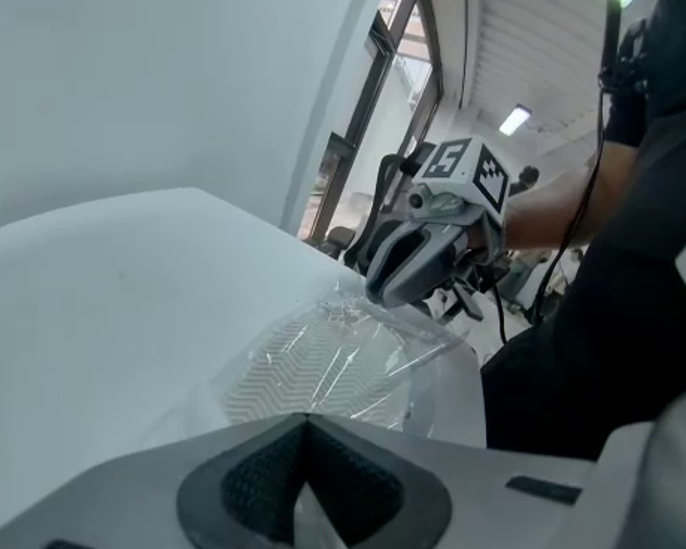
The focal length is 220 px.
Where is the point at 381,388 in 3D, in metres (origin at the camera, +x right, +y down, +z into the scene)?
(0.030, 0.082, 0.151)

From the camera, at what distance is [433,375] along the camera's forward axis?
0.662 feet

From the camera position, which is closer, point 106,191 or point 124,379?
point 124,379

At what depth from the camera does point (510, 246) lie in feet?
0.911

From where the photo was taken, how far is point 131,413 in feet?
0.237

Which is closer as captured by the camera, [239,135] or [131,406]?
[131,406]

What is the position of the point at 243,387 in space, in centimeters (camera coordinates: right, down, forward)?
(-6.1, 7.0, 12.0)

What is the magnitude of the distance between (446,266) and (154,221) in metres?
0.360

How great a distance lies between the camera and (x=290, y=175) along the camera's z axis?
80.2 centimetres

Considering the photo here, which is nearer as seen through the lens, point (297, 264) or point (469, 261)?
point (469, 261)

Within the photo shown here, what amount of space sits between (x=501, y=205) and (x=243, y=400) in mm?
280

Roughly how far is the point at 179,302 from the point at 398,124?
3.050 m

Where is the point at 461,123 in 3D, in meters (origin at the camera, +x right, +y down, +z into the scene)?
(2.217, -2.796, 3.709)

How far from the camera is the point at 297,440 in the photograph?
0.270 feet

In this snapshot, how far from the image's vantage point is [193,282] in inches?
7.12

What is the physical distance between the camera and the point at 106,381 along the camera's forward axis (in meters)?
0.077

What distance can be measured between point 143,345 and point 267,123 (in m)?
0.686

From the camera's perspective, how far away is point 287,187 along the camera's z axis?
82.4cm

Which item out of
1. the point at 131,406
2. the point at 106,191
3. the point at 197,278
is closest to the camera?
the point at 131,406

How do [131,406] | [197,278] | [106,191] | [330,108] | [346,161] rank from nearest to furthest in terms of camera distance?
1. [131,406]
2. [197,278]
3. [106,191]
4. [330,108]
5. [346,161]

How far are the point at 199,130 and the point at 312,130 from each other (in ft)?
1.423

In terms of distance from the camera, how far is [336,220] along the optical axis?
222.4cm

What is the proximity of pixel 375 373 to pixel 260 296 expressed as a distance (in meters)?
0.126
